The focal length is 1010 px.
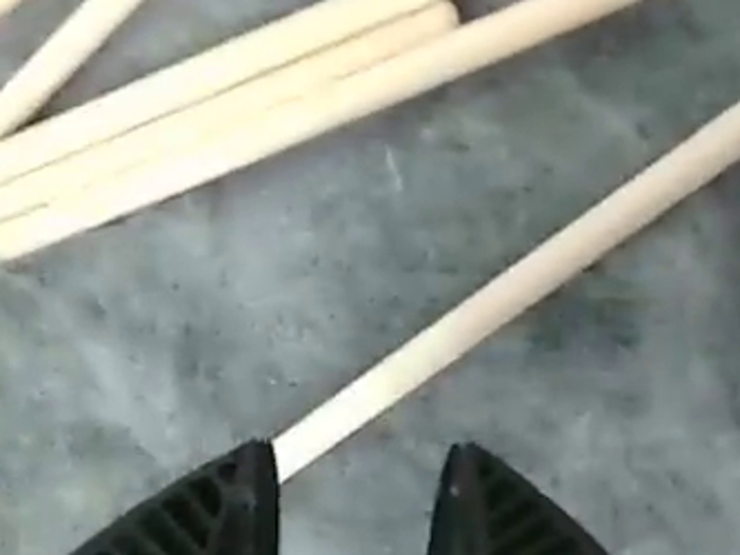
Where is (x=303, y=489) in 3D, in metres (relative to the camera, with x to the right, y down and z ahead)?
(-0.011, 0.034, 0.160)

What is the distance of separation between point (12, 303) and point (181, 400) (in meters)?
0.034

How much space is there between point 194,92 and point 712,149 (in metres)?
0.074

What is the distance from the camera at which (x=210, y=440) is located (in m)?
0.162

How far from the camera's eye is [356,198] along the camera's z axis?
0.151 m

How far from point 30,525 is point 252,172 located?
7.4cm

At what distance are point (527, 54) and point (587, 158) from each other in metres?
0.017

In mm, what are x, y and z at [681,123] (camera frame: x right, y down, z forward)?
(42, -21, 139)

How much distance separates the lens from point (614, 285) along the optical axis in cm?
14.4

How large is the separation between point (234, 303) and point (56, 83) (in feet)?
0.147

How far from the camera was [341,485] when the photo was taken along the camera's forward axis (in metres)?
0.158

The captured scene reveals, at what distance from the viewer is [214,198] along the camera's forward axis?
0.514ft

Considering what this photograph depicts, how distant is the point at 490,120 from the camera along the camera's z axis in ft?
0.477

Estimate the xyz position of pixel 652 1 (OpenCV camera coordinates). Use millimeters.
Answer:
(38, -37, 138)

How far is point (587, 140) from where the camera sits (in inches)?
5.61

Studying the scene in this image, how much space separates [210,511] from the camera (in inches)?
4.62

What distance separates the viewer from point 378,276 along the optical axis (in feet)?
0.499
